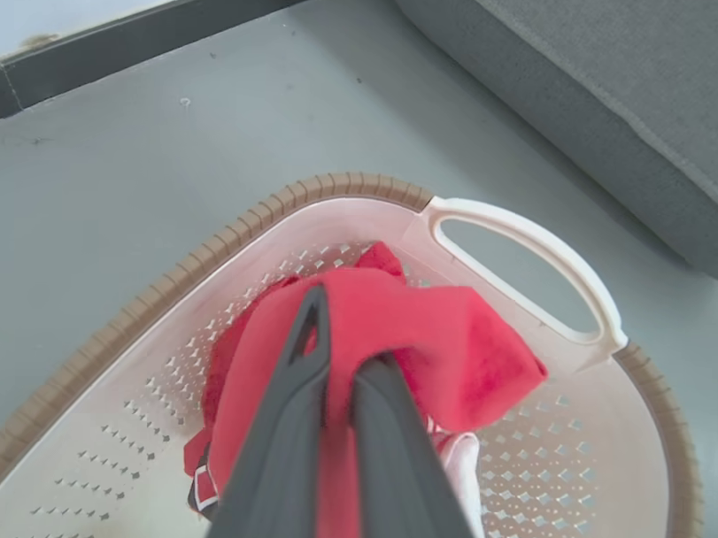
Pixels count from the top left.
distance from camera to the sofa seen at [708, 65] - 28.7 cm
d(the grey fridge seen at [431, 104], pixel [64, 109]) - not in this picture
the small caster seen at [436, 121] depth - no small caster in this image
